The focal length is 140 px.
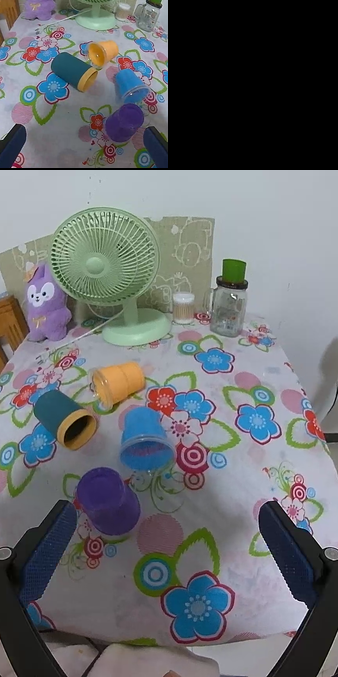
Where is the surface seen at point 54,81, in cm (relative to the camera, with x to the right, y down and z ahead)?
(-7.9, -0.7, 37.1)

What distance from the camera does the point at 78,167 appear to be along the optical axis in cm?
25.5

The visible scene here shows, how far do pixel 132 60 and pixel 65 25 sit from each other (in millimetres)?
294

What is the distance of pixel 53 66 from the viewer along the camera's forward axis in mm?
352

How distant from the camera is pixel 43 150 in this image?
0.268 meters

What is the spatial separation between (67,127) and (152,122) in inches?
8.37

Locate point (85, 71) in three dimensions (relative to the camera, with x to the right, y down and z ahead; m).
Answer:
(0.004, -0.029, 0.324)

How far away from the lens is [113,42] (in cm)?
40.0

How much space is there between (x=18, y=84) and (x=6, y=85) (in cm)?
3.7

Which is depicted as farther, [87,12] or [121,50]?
[87,12]

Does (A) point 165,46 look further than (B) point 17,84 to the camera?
Yes

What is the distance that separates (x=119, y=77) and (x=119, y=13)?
15.04 inches

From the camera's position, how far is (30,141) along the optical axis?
0.903 feet

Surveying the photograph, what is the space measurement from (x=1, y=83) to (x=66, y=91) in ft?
0.621

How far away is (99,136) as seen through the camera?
296 millimetres

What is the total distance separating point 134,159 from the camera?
0.881ft

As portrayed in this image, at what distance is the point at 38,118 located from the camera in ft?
1.012

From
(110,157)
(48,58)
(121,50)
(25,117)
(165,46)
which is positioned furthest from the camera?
(165,46)

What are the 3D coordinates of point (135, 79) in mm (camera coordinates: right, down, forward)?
(121, -10, 315)

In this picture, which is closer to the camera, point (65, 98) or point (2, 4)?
point (65, 98)

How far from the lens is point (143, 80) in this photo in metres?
0.397

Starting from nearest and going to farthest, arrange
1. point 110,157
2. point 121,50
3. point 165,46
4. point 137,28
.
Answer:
point 110,157 < point 121,50 < point 165,46 < point 137,28
